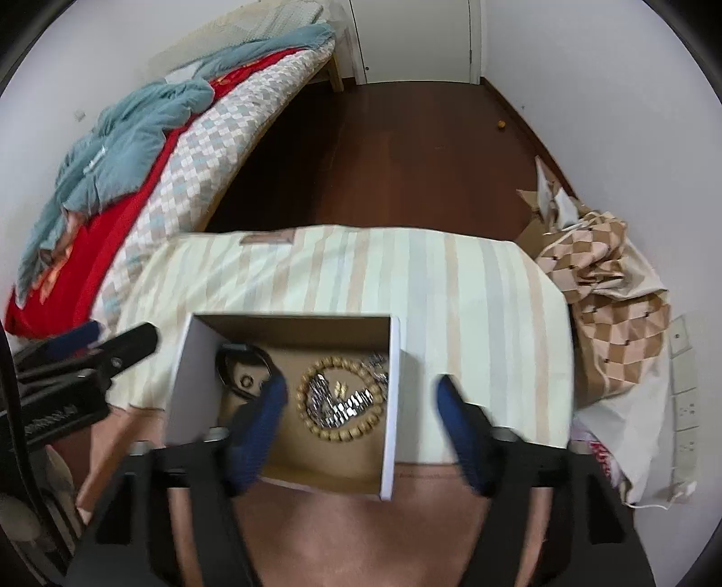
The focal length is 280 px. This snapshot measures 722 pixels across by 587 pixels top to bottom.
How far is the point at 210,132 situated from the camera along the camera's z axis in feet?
1.719

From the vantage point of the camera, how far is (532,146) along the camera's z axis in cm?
101.3

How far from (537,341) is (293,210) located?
3.219ft

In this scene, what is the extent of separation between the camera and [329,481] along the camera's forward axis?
177 millimetres

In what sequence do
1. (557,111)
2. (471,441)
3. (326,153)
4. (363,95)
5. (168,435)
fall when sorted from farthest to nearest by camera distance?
(363,95)
(326,153)
(557,111)
(168,435)
(471,441)

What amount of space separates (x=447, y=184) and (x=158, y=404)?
42.86 inches

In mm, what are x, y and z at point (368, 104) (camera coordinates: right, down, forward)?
(55, -1257, 1398)

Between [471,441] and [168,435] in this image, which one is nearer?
[471,441]

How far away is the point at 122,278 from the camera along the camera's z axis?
338 mm

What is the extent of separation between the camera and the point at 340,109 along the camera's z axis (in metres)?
1.408

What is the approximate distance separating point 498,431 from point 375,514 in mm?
172

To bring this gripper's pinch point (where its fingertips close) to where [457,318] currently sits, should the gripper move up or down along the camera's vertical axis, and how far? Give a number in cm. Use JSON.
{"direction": "up", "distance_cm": 2.5}

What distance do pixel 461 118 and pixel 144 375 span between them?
5.523 feet

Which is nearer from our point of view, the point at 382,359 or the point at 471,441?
the point at 471,441

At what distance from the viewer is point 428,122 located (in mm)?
1201

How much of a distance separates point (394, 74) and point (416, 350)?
216.9 cm

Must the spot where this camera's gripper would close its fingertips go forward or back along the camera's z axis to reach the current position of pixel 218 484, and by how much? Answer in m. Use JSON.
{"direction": "back", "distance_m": 0.075}

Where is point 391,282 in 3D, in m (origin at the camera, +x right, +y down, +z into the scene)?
(0.032, -0.024, 0.276)

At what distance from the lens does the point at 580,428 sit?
432mm

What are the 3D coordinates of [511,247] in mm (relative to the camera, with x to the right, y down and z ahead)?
(167, -65, 269)

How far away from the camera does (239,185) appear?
3.790 ft

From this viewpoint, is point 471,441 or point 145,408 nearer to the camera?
point 471,441

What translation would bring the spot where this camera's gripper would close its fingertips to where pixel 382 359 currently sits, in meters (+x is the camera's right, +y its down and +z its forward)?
(0.019, 0.010, 0.111)

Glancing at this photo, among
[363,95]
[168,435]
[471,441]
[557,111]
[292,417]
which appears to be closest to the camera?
[471,441]

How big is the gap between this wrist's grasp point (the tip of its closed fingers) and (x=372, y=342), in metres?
0.094

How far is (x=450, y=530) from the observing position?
0.165m

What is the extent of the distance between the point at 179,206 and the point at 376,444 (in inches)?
20.51
